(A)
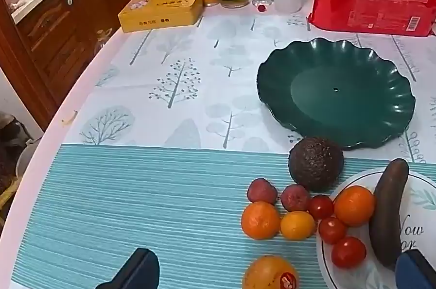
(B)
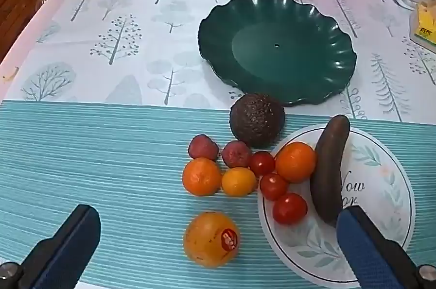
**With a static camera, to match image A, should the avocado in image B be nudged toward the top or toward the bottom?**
toward the bottom

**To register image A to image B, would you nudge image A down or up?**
up

